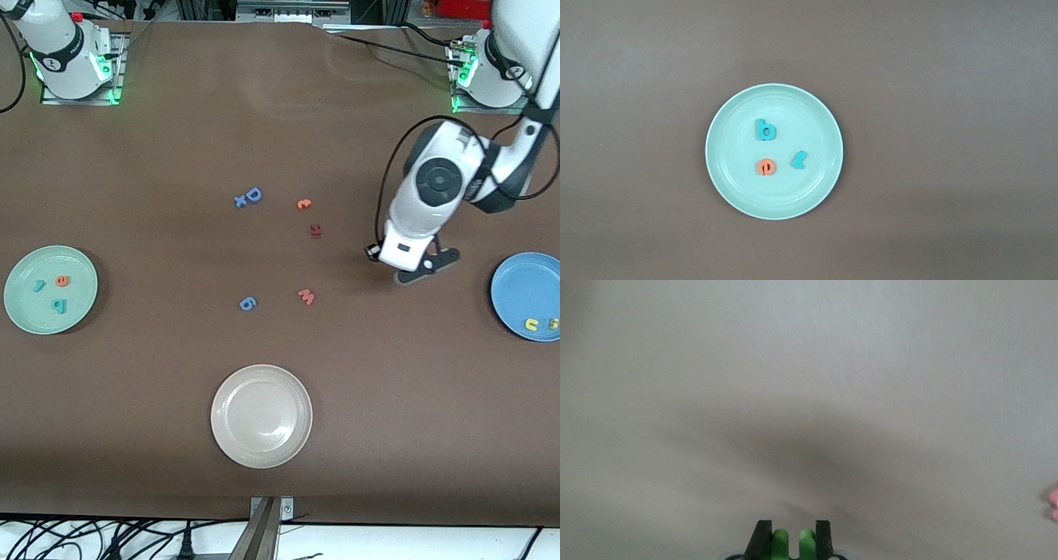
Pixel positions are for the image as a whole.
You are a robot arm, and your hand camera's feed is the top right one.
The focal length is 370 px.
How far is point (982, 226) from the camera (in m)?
0.55
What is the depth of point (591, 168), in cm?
57.7
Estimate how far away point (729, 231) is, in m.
0.58
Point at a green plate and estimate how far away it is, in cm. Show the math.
Pixel: (775, 203)
Edges: (705, 151), (843, 151)
Apparent span = 843 - 705 = 138 px
Real span ≈ 19.9 cm
Distance from the camera = focal length × real span / apparent span = 370 × 19.9 / 138 = 53.4 cm
